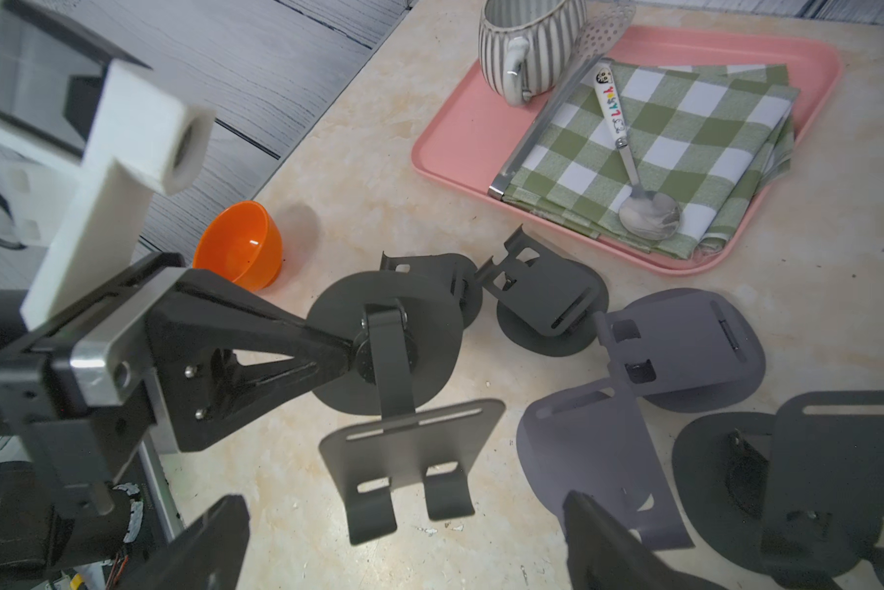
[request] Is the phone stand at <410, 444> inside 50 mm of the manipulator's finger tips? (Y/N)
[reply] Y.
